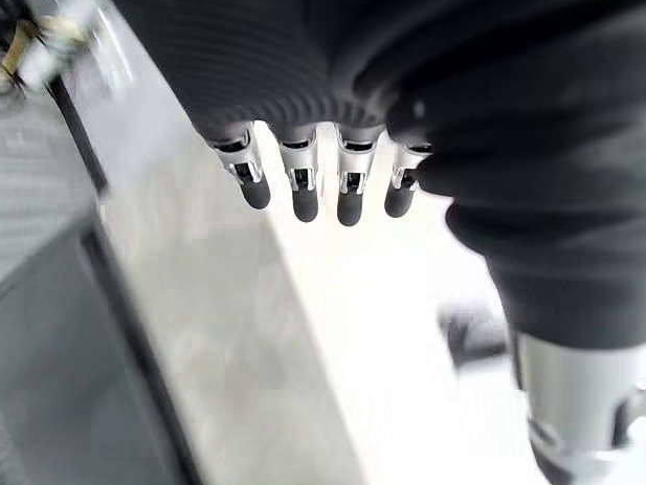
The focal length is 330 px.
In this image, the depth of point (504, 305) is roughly 8 cm.
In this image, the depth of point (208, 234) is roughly 31 cm.
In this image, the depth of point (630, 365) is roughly 6 cm.
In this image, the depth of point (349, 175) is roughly 15 cm.
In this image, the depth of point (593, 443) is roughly 7 cm.
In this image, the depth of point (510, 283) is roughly 7 cm.
